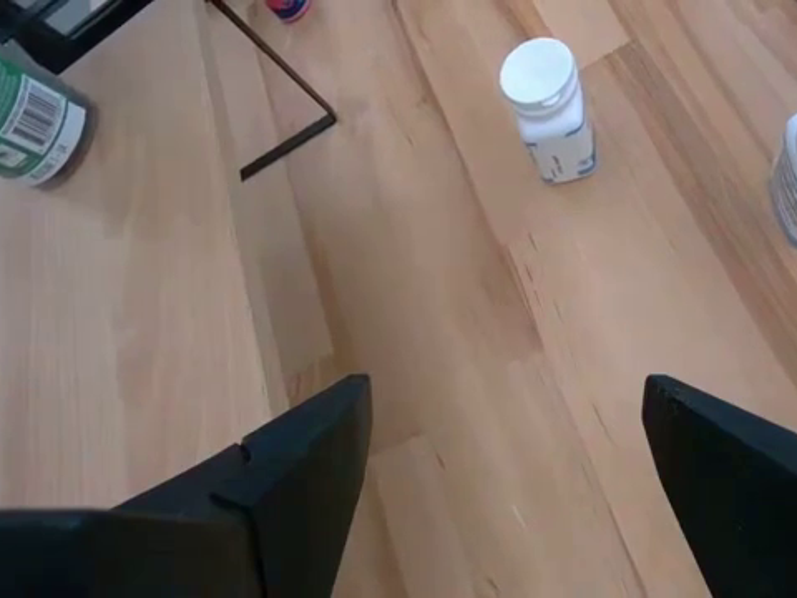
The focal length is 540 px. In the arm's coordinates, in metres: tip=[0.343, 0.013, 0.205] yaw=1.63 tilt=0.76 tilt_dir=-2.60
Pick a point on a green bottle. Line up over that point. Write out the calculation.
Green bottle: at (14, 118)
Going straight down, the gripper lands at: (635, 442)
Gap right in the picture ≈ -0.266 m
Gap up in the picture ≈ 0.152 m
Picture right, in the arm's axes = (cos(yaw), sin(yaw)) = (cos(1.63), sin(1.63)) = (-0.059, 0.998)
Picture up, in the arm's axes = (-sin(yaw), cos(yaw)) = (-0.998, -0.059)
Move = gap right × picture right + gap up × picture up = -0.266 × (-0.059, 0.998) + 0.152 × (-0.998, -0.059) = (-0.136, -0.274) m
Target = tip + move = (0.343, 0.013) + (-0.136, -0.274) = (0.207, -0.261) m
Length of the move = √((-0.136)² + (-0.274)²) = 0.306 m
Lined up to begin with (within 0.02 m)? 0.306 ≥ 0.02, so no
